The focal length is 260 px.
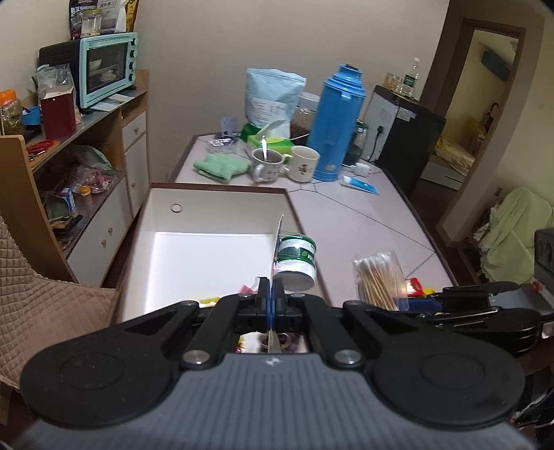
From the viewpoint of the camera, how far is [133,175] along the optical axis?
1.230 m

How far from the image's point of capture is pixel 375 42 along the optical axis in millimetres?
1011

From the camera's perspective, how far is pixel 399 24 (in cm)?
92.9

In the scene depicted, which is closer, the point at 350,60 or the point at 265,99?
the point at 265,99

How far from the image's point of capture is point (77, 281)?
2.473 ft

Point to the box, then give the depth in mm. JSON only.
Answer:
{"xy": [215, 189], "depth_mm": 439}

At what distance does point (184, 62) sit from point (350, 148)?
92.4 cm

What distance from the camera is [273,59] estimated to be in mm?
1100

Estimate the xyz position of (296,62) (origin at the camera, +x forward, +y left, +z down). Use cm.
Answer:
(111.3, -12.0, -78.9)

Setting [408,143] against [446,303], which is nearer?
[446,303]

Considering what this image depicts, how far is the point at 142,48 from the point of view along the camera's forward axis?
975 mm

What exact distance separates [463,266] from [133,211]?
261.2 centimetres

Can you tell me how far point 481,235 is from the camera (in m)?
1.692

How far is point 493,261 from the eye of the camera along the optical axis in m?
1.462

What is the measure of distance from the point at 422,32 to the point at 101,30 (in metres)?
1.610

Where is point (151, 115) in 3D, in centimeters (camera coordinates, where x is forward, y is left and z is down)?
(123.5, 67.0, -58.1)

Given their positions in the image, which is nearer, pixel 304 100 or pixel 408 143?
pixel 304 100

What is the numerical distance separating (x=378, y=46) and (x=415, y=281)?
1177 millimetres
